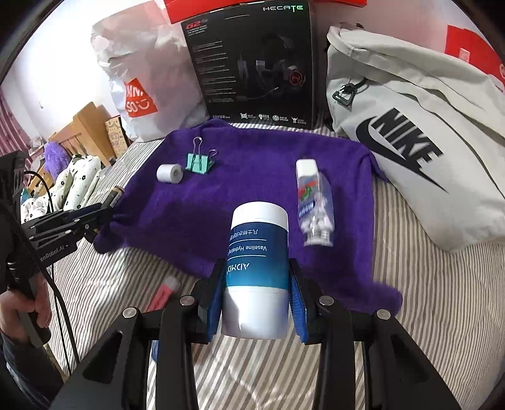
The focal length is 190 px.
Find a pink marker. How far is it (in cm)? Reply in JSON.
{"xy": [164, 292], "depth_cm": 18.2}
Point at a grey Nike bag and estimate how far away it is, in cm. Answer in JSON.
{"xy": [417, 148], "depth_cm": 14.7}
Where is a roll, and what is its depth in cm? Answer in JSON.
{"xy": [169, 172], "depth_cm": 25.9}
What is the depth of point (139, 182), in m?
0.265
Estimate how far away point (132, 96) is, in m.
0.253
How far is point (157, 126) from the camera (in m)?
0.331
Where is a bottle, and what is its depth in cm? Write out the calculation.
Position in the image: (314, 202)
Opposite edges: (297, 203), (332, 202)
Span in the image = √((332 - 297)² + (203 - 202)²) = 35 px
True span ≈ 3.7 cm
Distance from the camera = focal length × true span / span in the image = 190 × 3.7 / 35 = 20.1 cm
